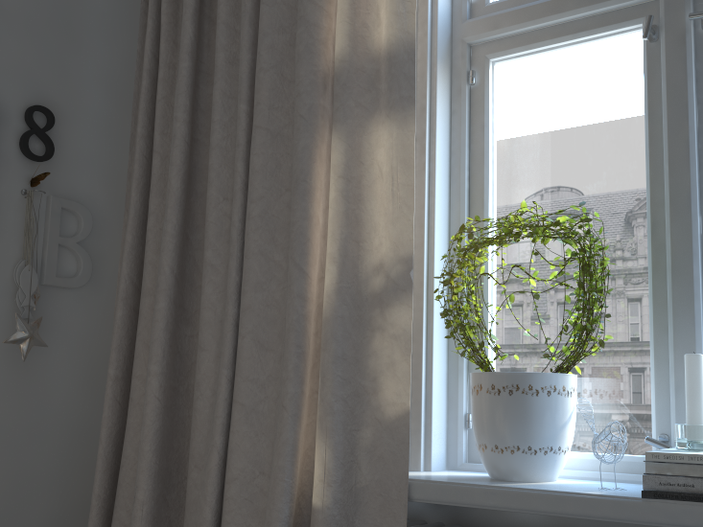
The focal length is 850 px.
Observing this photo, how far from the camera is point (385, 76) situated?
1.77 metres

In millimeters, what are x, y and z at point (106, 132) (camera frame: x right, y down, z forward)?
(-700, -375, 2467)

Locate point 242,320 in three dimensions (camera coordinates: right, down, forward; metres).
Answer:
(-0.24, 0.12, 1.85)

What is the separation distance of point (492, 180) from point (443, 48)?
1.10ft

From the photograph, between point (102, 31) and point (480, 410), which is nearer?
point (480, 410)

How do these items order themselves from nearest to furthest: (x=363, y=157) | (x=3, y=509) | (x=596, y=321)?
1. (x=596, y=321)
2. (x=363, y=157)
3. (x=3, y=509)

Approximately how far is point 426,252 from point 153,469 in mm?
769

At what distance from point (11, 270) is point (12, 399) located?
33cm

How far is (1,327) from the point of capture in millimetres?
2163

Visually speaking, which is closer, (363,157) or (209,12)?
(363,157)

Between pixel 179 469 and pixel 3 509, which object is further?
pixel 3 509

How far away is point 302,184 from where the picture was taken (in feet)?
5.84

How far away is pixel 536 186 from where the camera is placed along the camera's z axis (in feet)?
6.27

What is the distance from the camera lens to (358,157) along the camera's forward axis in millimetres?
1774

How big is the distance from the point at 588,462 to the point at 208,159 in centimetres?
114

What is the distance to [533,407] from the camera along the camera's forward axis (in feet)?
5.26

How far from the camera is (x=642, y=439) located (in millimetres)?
1686

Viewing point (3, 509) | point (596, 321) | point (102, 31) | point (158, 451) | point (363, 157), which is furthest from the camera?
point (102, 31)

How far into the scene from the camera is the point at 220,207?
6.52 feet

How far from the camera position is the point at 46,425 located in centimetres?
224

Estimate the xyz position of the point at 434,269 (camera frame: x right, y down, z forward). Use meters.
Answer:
(0.19, 0.01, 1.90)

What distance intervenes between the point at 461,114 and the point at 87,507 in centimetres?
144

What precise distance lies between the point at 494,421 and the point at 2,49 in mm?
1568
